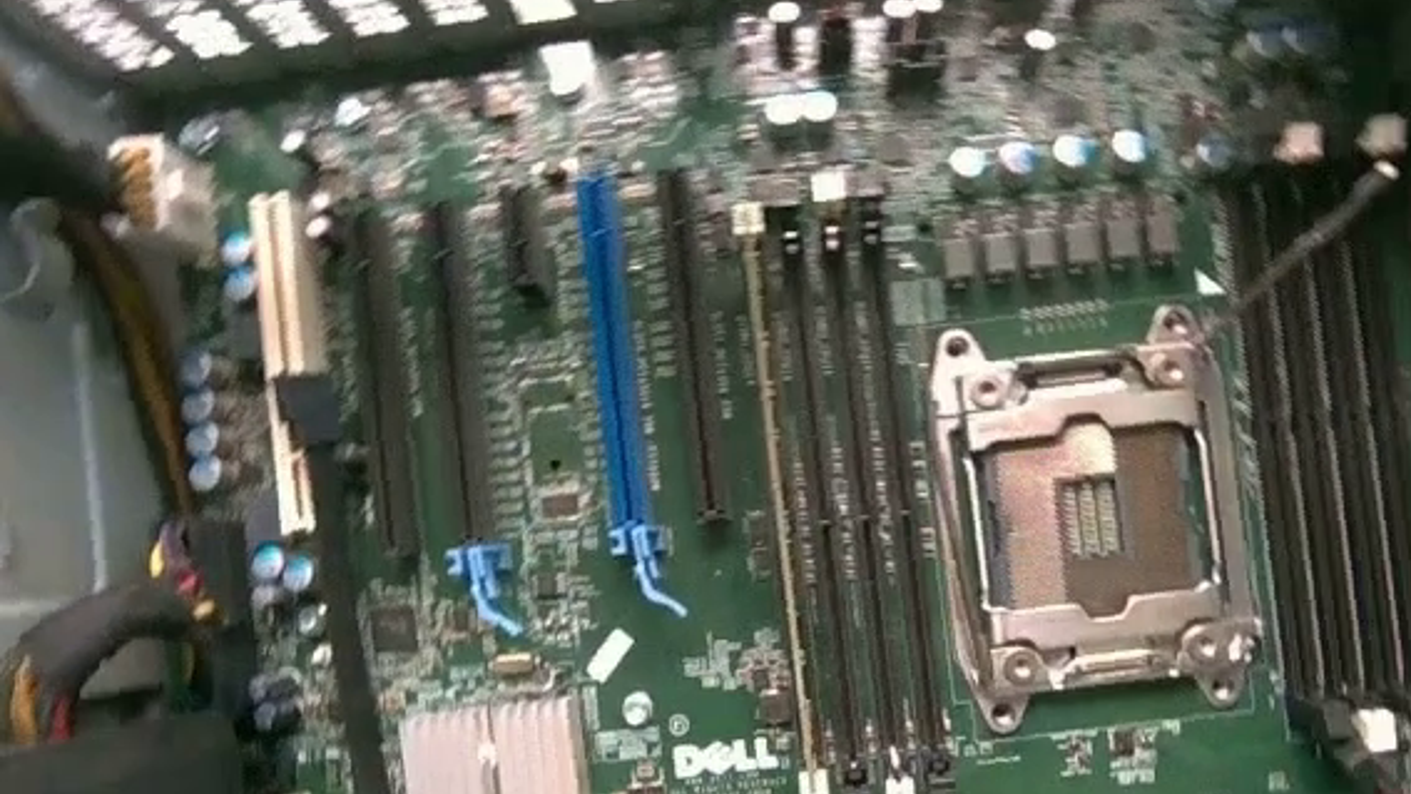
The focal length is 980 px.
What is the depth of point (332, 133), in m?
0.260
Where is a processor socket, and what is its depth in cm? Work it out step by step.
Pixel: (1086, 476)
Endpoints: (1071, 354), (1111, 683)
Size in the image = sqrt((1111 - 1071)^2 + (683 - 354)^2) = 331 px
Real size ≈ 8.3 cm
Depth = focal length * real size / size in the image = 980 * 8.3 / 331 = 24.6 cm
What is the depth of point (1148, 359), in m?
0.247
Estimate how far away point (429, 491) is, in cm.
25.7
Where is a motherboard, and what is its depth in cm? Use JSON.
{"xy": [827, 509], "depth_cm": 25.0}
